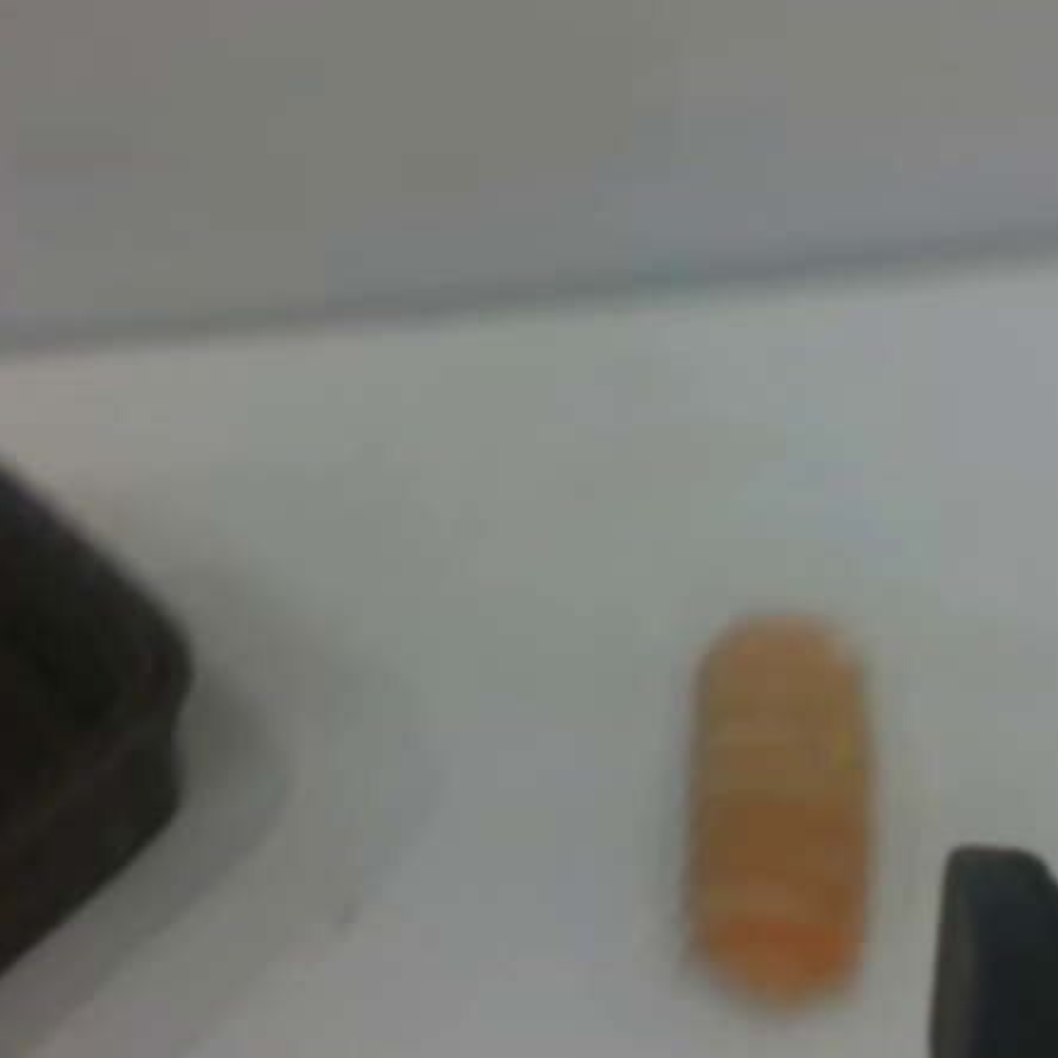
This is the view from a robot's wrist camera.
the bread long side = 13.7 cm
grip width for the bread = 6.0 cm
